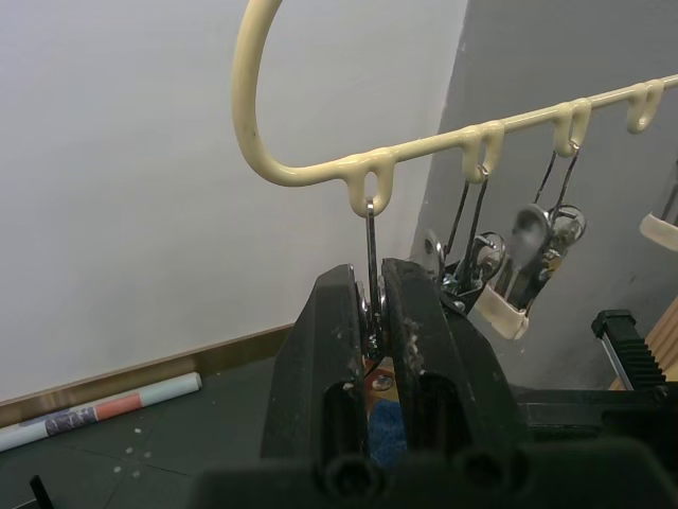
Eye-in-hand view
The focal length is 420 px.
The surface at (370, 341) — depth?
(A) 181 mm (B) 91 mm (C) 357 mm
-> B
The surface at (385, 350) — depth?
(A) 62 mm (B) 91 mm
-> B
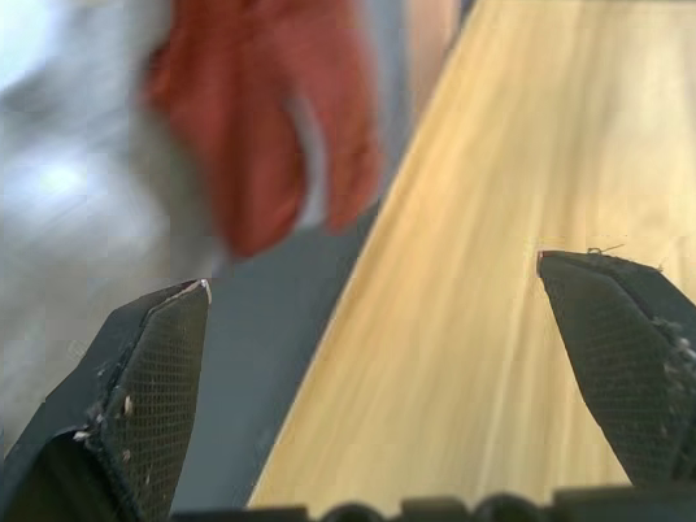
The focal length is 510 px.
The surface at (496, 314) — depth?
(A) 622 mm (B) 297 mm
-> B
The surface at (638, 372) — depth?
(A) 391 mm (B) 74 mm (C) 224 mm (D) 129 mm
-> B
